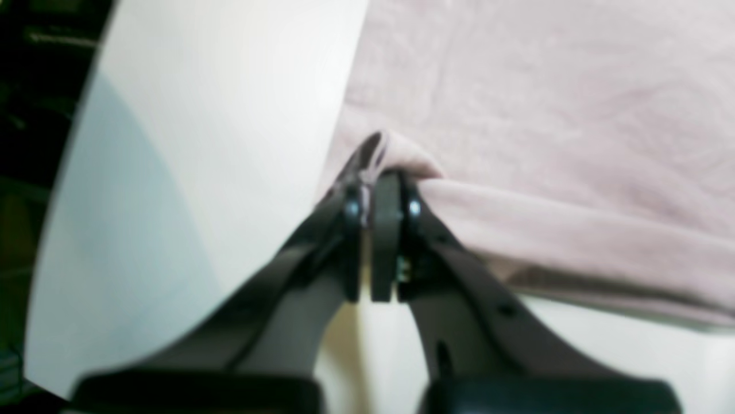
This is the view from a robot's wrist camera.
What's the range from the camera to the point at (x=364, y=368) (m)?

It's 0.18 meters away.

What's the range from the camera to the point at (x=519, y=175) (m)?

It's 0.19 meters away.

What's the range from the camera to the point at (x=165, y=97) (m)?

It's 0.20 meters away.

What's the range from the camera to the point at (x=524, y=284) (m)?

It's 0.18 meters away.

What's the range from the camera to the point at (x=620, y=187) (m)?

It's 0.19 meters away.

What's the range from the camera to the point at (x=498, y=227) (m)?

It's 0.18 meters away.

